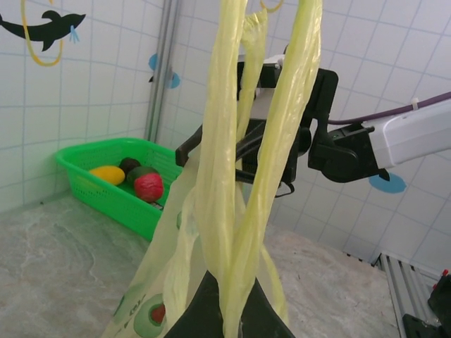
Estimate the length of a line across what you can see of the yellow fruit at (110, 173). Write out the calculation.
Actual size: about 6.6 cm
Endpoints: (98, 167), (123, 180)
Apparent size = sqrt((123 - 98)^2 + (180 - 167)^2) = 28 px
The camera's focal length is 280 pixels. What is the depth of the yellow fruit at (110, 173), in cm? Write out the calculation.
Distance from the camera = focal length * actual size / apparent size = 280 * 6.6 / 28 = 66.0 cm
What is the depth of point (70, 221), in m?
0.533
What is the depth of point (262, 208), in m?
0.078
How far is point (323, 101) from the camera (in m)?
0.334
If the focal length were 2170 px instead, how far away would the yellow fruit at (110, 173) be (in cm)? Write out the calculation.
Distance from the camera = focal length * actual size / apparent size = 2170 * 6.6 / 28 = 511.5 cm
